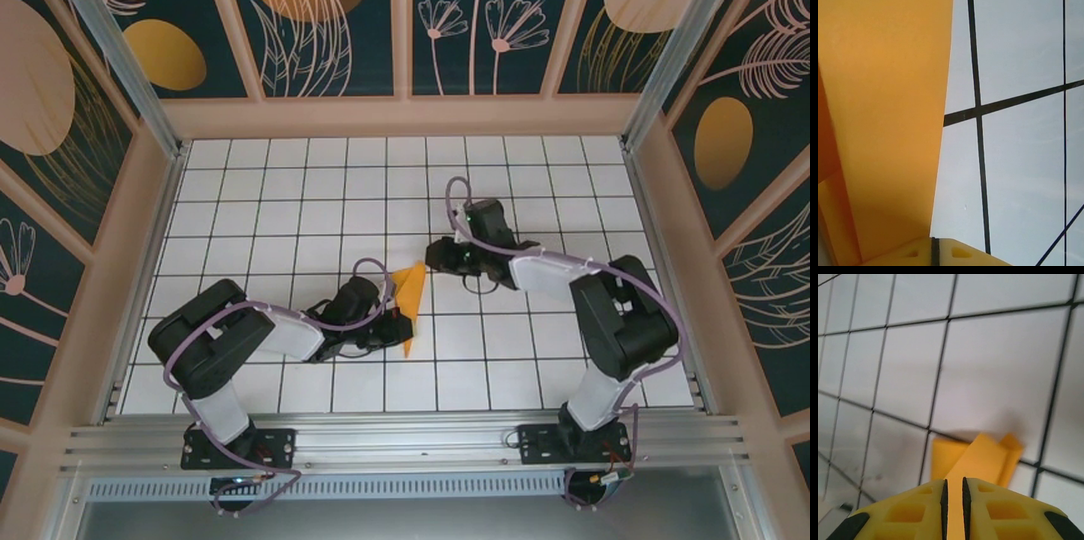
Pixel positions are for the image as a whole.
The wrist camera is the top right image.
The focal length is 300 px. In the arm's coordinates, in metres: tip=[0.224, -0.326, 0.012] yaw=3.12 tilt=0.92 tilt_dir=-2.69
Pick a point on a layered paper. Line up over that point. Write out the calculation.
Layered paper: pixel (879, 99)
Going straight down, the gripper lands at: (921, 247)
Error right in the picture ≈ -0.021 m
Error up in the picture ≈ 0.048 m
Picture right, in the arm's axes = (cos(yaw), sin(yaw)) = (cos(3.12), sin(3.12)) = (-1.000, 0.022)
Picture up, in the arm's axes = (-sin(yaw), cos(yaw)) = (-0.022, -1.000)
Move = error right × picture right + error up × picture up = -0.021 × (-1.000, 0.022) + 0.048 × (-0.022, -1.000) = (0.020, -0.048) m
New position = tip + move = (0.224, -0.326) + (0.020, -0.048) = (0.244, -0.374) m
Length of the move = √(0.020² + (-0.048)²) = 0.052 m
Lined up before the move (within 0.02 m)? 0.052 ≥ 0.02, so no
